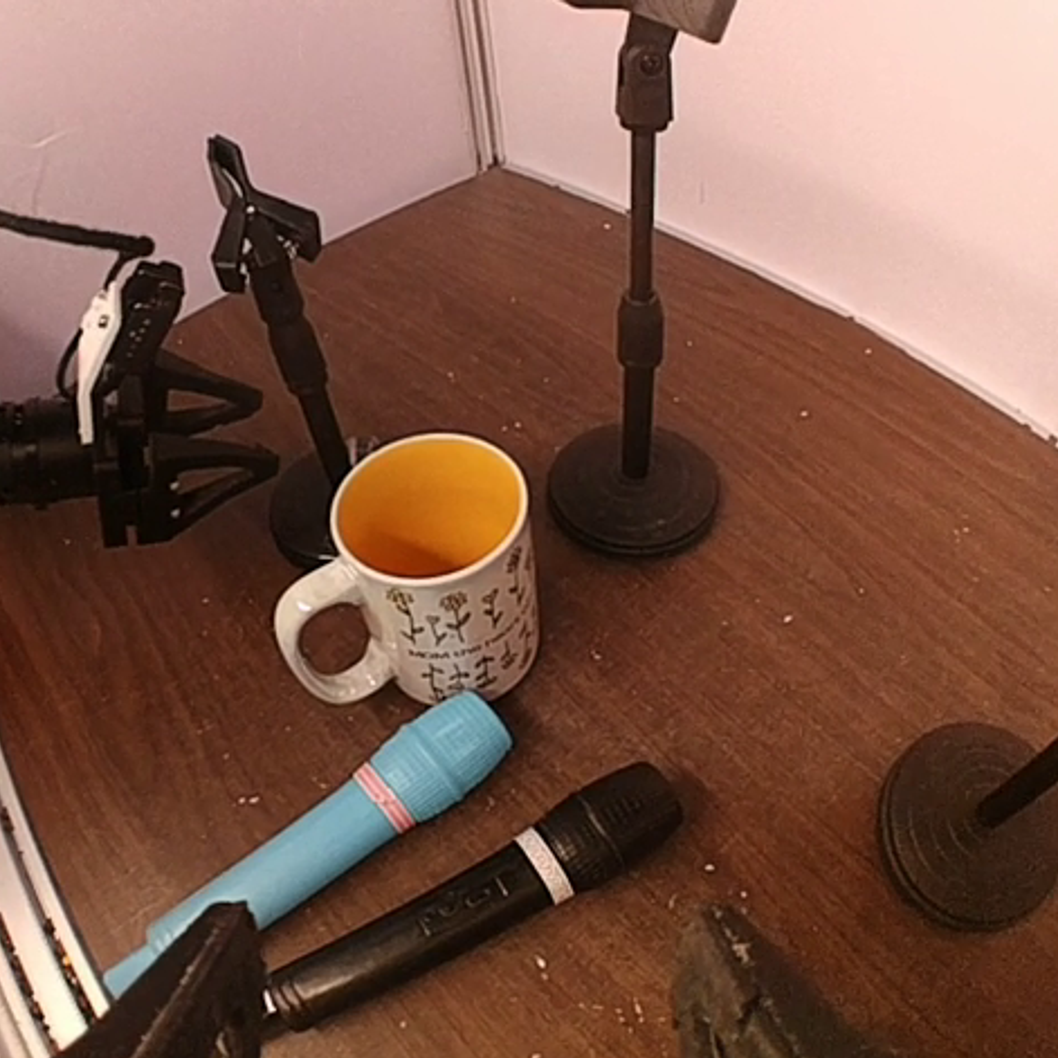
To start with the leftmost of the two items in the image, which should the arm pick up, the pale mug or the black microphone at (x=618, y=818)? The pale mug
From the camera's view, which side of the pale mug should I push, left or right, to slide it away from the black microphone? Right
